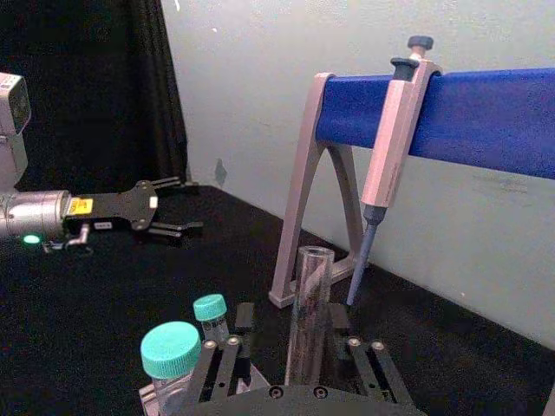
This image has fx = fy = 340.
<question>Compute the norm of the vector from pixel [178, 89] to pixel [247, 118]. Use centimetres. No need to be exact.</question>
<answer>Roughly 36 centimetres.</answer>
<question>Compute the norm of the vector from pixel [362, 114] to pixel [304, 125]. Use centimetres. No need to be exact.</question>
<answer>Roughly 7 centimetres.</answer>
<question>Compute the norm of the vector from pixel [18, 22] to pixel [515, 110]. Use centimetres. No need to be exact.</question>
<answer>Roughly 99 centimetres.</answer>
